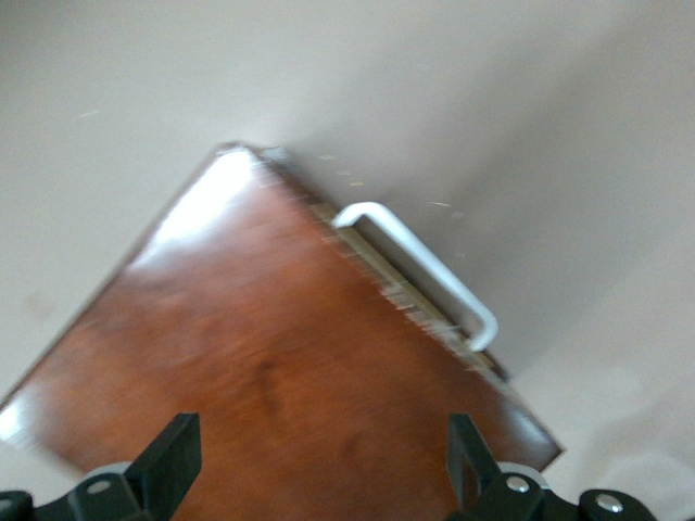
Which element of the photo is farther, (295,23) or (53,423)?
(295,23)

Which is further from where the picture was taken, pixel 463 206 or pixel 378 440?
pixel 463 206

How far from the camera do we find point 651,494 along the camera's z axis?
0.606 meters

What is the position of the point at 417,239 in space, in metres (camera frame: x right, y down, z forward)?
(0.078, -0.030, 0.494)

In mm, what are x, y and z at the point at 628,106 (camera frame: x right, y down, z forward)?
(316, -180, 474)

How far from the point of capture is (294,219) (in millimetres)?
273

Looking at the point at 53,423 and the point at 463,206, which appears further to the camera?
the point at 463,206

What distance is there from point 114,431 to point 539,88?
519 millimetres

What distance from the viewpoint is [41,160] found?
17.60 inches

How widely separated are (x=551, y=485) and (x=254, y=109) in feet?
2.077

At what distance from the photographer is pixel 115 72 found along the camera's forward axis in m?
0.432

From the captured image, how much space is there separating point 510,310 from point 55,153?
1.808 ft

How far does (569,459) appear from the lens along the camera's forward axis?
58.3 cm

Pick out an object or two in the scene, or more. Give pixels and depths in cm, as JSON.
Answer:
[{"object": "handle", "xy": [437, 267], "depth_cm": 34.1}]

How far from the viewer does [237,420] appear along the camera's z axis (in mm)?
304

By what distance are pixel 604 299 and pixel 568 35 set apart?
31.5 centimetres

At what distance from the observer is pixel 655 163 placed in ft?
1.615

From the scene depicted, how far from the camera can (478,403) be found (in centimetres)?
31.4
